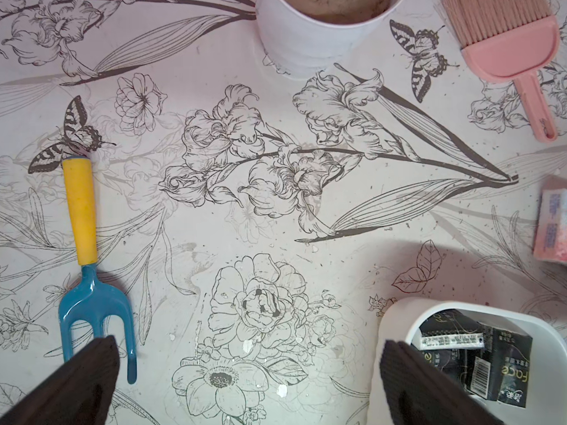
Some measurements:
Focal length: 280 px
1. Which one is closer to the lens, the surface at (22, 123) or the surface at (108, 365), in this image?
the surface at (108, 365)
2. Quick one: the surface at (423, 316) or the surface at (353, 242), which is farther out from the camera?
the surface at (353, 242)
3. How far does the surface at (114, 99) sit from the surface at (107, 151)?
approx. 2.1 inches
